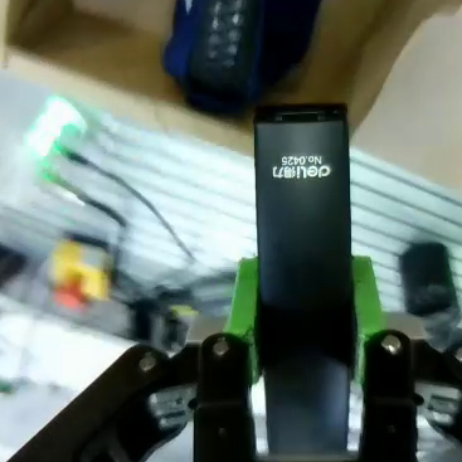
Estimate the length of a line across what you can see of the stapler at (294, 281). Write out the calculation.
Real size: about 2.8 cm
Edges: (258, 281), (351, 281)
Apparent size = 351 - 258 = 93 px
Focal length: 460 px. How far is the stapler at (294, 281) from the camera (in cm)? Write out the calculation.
Depth = focal length * real size / apparent size = 460 * 2.8 / 93 = 13.8 cm
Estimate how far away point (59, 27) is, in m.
0.236
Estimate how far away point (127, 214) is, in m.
0.594
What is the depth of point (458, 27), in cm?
26.3
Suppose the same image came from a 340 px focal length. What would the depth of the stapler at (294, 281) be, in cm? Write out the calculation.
Depth = focal length * real size / apparent size = 340 * 2.8 / 93 = 10.2 cm
